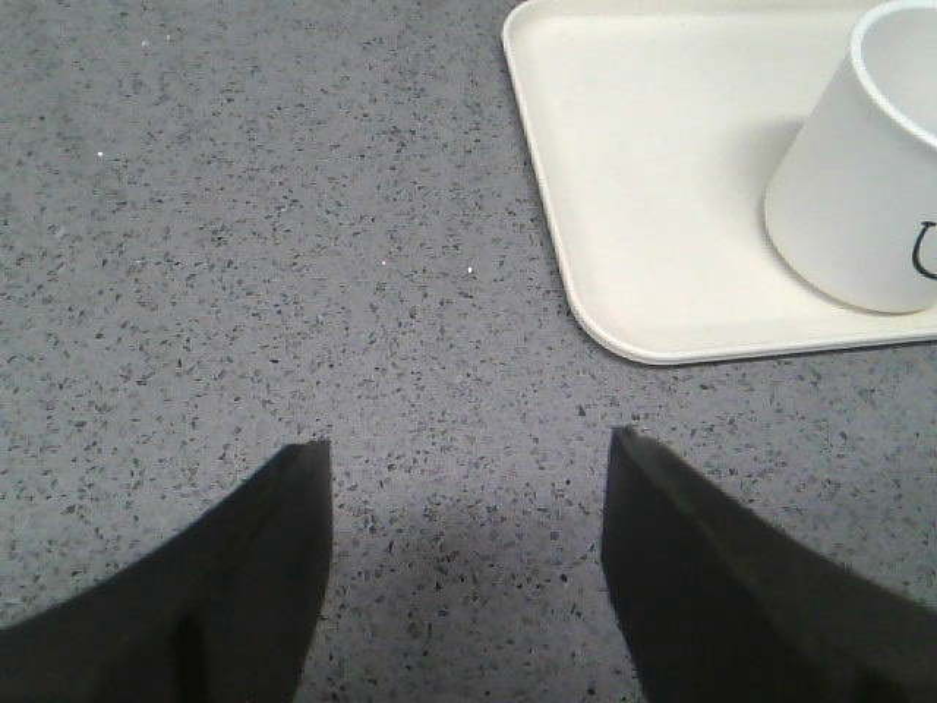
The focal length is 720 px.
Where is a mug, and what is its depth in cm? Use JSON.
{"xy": [865, 161], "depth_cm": 25.0}
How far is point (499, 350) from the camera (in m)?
0.278
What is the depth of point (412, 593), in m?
0.228
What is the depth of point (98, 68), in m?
0.342
